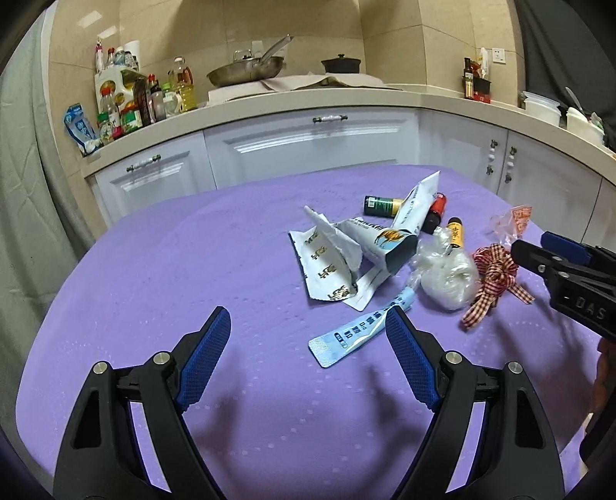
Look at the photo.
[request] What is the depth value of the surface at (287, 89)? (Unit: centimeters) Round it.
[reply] I'd estimate 63 centimeters.
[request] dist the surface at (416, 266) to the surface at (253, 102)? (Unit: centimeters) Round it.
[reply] 63 centimeters
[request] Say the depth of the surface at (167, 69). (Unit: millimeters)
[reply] Approximately 717 millimeters.
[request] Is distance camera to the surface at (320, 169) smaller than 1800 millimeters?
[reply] yep
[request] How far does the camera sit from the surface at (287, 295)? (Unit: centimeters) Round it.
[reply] Estimated at 20 centimeters.
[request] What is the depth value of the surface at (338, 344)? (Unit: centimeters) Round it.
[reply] It's 15 centimeters away.
